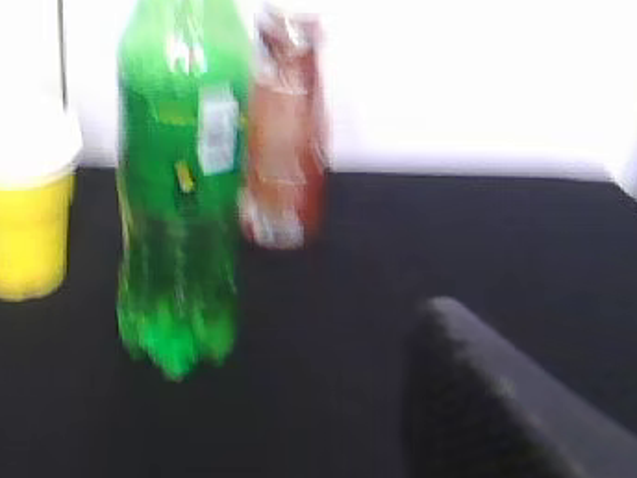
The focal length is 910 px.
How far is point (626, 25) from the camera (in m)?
0.595
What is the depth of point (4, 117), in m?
0.495
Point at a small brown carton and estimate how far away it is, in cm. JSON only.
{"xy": [282, 158], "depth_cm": 48.5}
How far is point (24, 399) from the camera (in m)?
0.397
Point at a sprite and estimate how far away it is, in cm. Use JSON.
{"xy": [180, 147], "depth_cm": 37.1}
